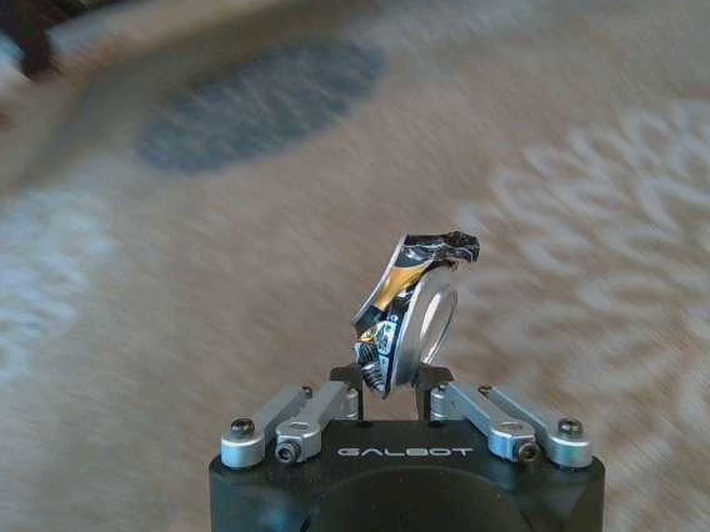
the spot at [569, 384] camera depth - 27.6 centimeters
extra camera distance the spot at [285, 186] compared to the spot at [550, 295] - 19.0 centimeters
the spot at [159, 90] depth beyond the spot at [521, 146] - 38.8 centimeters
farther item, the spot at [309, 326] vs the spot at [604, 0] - The spot at [604, 0]
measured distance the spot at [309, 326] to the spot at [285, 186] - 18.9 centimeters
